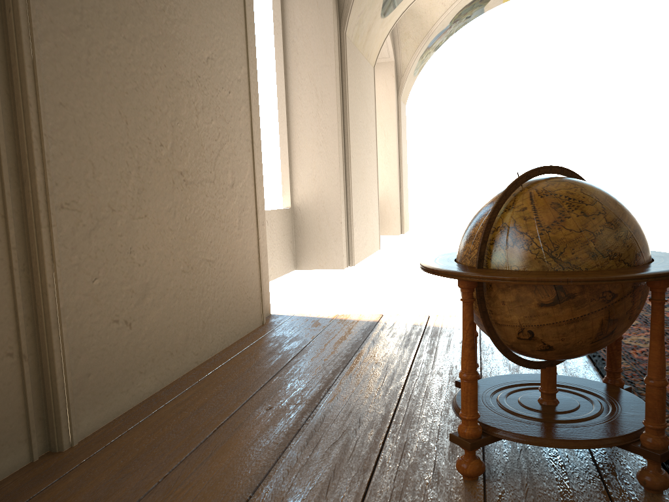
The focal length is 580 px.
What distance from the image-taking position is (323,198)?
1033cm

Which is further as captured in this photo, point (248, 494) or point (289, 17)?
point (289, 17)

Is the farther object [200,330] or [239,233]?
[239,233]

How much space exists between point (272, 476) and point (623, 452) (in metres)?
1.76

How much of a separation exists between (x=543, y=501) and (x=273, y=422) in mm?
1609

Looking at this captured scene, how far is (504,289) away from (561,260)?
27 centimetres

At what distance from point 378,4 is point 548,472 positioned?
1075cm

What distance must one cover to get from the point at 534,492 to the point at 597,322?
2.62ft

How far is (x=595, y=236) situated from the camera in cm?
248

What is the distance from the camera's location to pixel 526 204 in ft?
8.60

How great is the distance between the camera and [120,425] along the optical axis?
3.54 m

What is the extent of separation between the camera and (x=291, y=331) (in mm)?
5798

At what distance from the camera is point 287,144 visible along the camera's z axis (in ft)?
33.7

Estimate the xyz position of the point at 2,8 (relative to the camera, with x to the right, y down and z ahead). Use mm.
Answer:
(-1681, -1286, 2938)

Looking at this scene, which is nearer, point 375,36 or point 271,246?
point 271,246

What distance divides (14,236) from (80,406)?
3.43 feet

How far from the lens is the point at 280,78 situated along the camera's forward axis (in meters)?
10.2

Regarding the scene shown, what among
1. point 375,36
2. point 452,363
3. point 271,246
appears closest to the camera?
point 452,363

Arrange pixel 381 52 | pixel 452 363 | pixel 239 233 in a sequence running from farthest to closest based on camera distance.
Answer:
pixel 381 52 → pixel 239 233 → pixel 452 363

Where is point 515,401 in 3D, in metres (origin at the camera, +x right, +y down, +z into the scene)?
(0.95, 0.72, 3.03)

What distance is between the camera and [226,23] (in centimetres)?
538

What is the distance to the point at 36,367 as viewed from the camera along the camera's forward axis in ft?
10.3

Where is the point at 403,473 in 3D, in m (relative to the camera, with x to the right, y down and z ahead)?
(0.33, 1.02, 2.80)
